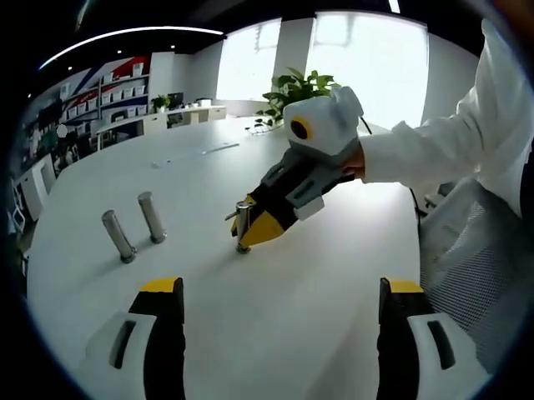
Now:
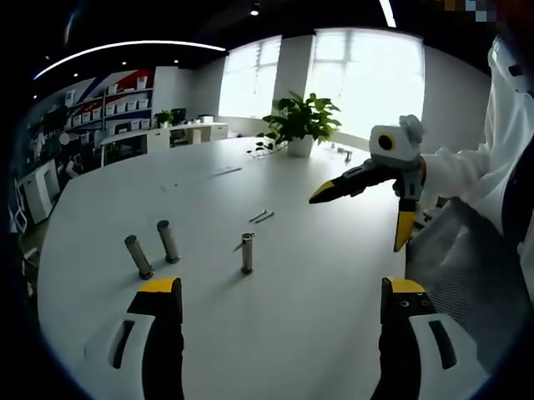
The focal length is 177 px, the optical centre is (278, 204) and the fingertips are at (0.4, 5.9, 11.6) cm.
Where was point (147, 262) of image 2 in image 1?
[127, 242]
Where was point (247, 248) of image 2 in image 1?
[242, 220]
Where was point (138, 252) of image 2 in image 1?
[117, 230]
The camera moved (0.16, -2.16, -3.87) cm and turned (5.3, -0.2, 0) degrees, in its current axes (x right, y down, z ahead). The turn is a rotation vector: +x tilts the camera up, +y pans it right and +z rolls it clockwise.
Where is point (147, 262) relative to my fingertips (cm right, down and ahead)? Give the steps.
Match in image 1: (127, 242)
Lens distortion: too large to triangulate
Depth ≈ 18.6 cm
Right of the camera ≈ -18.3 cm
Down from the camera ≈ 8.2 cm
From the fingertips = (right, down, depth) − fingertips = (-18.3, 8.2, 18.6) − (0.4, 5.9, 11.6) = (-18.7, 2.3, 7.0) cm
Between the fingers? no
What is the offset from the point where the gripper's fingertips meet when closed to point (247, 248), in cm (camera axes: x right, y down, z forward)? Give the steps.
Match in image 1: (242, 220)
Lens distortion: too large to triangulate
Depth ≈ 21.2 cm
Right of the camera ≈ -3.8 cm
Down from the camera ≈ 5.5 cm
From the fingertips = (right, down, depth) − fingertips = (-3.8, 5.5, 21.2) − (0.4, 5.9, 11.6) = (-4.2, -0.4, 9.6) cm
Between the fingers? no
